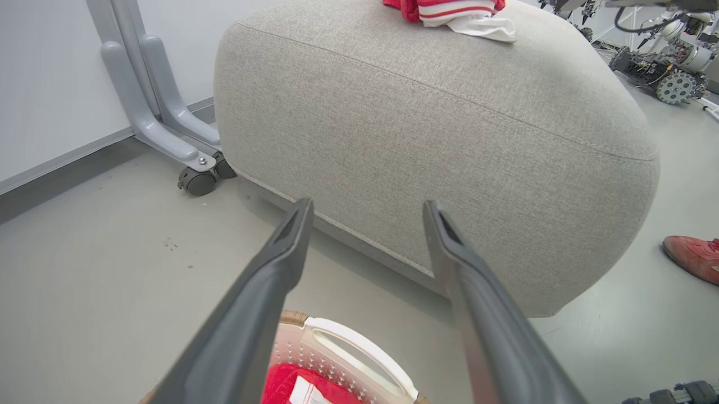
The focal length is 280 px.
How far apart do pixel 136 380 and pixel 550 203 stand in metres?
0.49

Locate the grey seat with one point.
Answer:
[438, 129]

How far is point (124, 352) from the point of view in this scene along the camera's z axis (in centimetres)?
32.8

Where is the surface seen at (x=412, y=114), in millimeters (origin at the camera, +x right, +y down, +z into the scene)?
(51, -77, 266)

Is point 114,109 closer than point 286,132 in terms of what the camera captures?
No

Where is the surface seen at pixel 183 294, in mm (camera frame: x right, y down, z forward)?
(-255, 147, 392)

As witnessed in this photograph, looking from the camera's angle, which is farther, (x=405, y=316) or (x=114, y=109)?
(x=114, y=109)

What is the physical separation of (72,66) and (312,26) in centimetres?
41.9

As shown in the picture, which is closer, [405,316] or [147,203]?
[405,316]

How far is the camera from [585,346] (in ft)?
1.40

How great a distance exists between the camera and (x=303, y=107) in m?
0.31

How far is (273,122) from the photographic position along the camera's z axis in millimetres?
335

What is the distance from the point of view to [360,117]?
11.14 inches

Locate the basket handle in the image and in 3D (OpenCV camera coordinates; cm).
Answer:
(360, 348), at (0.1, 13.0, 23.0)

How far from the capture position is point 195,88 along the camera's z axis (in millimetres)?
619

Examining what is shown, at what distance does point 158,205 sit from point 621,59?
2.68 metres

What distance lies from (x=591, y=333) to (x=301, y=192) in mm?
531

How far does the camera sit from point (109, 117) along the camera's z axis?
0.49 m

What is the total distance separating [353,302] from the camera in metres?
0.43

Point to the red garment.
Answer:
[289, 382]
